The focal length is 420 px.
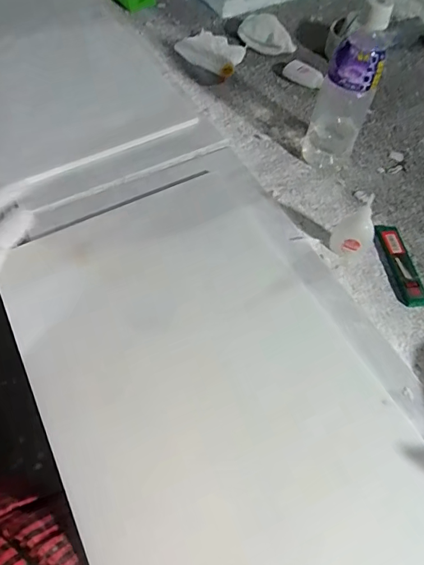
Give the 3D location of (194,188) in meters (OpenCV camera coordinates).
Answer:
(-0.023, -0.126, 0.558)

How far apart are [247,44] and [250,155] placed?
264mm

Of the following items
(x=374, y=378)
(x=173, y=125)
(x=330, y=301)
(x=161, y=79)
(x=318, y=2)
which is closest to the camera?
(x=374, y=378)

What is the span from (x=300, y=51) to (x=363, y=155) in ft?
0.91

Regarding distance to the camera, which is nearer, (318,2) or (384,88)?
(384,88)

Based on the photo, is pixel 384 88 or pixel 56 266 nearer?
pixel 56 266

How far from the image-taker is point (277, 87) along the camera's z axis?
695mm

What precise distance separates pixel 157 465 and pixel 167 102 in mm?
501

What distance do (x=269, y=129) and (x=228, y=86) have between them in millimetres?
122

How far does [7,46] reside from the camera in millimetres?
685

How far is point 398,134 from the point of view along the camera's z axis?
644mm

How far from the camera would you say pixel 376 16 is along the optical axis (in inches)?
17.51

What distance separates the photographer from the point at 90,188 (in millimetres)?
558

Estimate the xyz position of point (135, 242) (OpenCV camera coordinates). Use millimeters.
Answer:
(-93, -49, 510)

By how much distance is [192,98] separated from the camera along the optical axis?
673 millimetres

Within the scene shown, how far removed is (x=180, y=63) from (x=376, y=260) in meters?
0.46

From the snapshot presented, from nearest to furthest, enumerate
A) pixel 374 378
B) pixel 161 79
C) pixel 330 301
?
pixel 374 378 → pixel 330 301 → pixel 161 79

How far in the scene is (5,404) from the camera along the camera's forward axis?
1.28m

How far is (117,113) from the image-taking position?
0.61m

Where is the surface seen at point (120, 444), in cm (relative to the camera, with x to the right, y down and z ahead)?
(-9.0, 15.9, 41.0)

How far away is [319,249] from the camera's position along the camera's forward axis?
20.51 inches

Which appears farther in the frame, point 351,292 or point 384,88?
point 384,88

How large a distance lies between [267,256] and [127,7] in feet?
2.02
